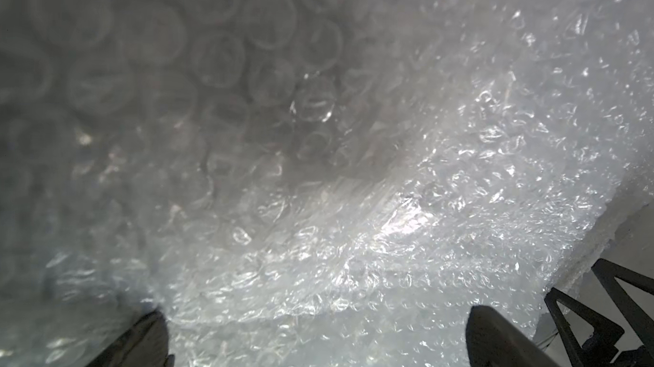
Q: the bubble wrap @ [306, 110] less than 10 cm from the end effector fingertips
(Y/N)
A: Y
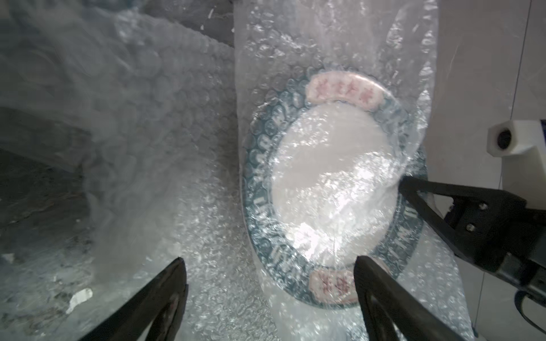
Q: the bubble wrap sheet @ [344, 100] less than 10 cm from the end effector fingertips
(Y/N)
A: N
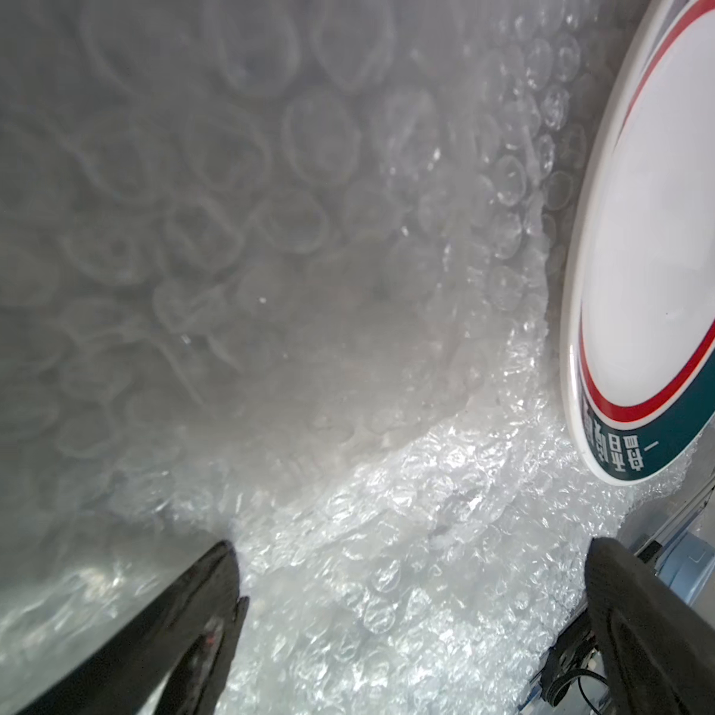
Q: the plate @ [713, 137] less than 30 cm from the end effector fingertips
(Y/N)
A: Y
